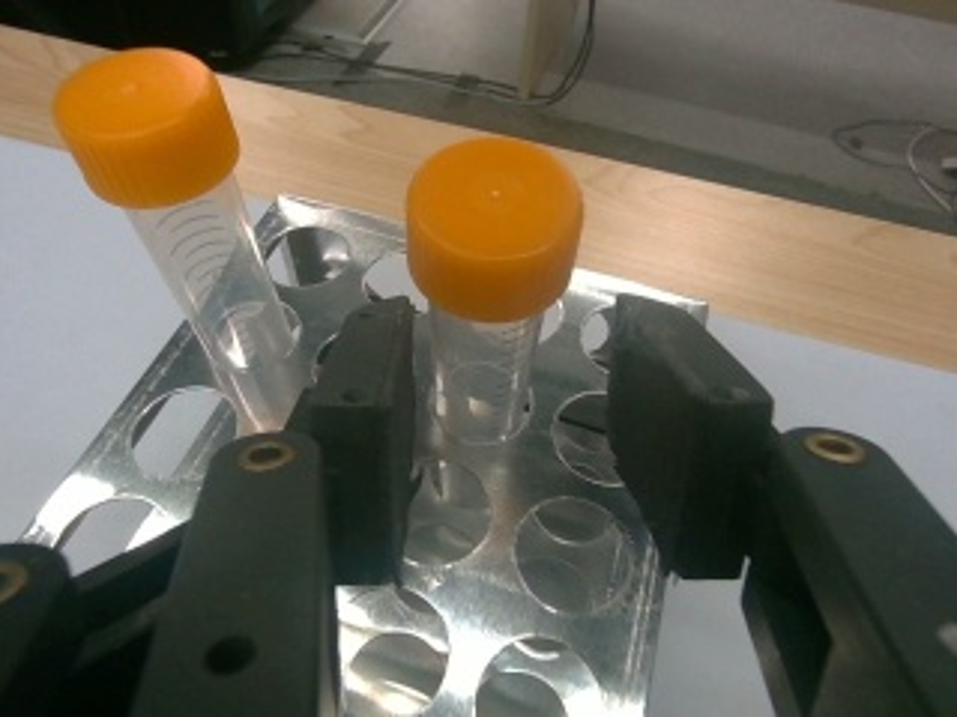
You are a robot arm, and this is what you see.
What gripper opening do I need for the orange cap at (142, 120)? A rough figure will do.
2 centimetres

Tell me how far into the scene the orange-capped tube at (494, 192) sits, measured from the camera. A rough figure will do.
7 centimetres

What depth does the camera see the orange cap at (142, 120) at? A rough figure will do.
8 centimetres

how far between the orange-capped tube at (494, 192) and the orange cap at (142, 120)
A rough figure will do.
5 centimetres

